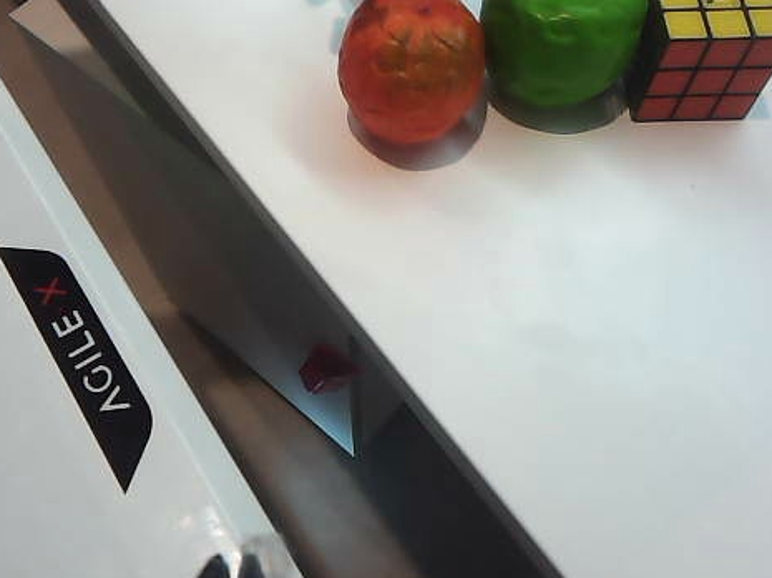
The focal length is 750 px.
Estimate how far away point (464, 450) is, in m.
0.323
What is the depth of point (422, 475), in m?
1.049
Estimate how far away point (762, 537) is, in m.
0.299
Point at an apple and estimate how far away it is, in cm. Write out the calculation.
Pixel: (561, 12)
Edge pixels: (482, 19), (644, 19)
Size in pixels = 644 - 482 = 162 px
Actual size ~ 7.4 cm
Distance = focal length * actual size / size in pixels = 750 * 7.4 / 162 = 34.3 cm
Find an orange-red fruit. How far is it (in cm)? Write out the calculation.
Pixel: (410, 52)
Edge pixels: (339, 64), (483, 64)
Size in pixels = 483 - 339 = 144 px
Actual size ~ 6.8 cm
Distance = focal length * actual size / size in pixels = 750 * 6.8 / 144 = 35.4 cm
